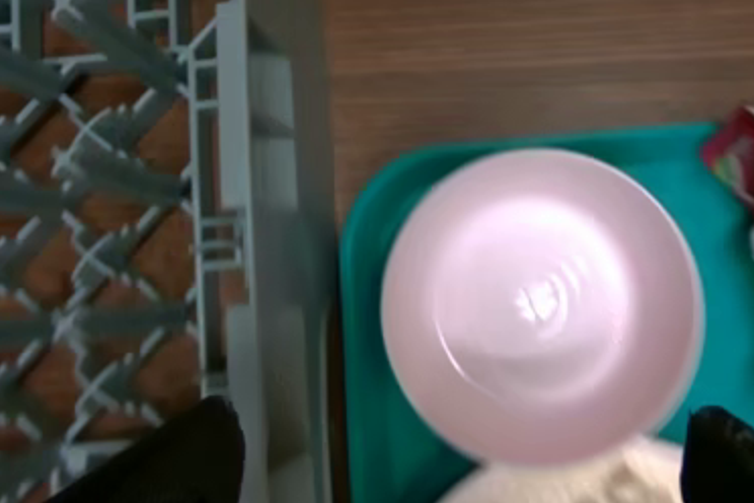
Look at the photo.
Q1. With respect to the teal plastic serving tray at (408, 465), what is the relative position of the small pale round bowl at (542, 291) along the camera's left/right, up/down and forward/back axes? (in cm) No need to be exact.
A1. right 6 / up 8 / back 2

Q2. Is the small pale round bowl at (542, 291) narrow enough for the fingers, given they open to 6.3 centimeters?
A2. no

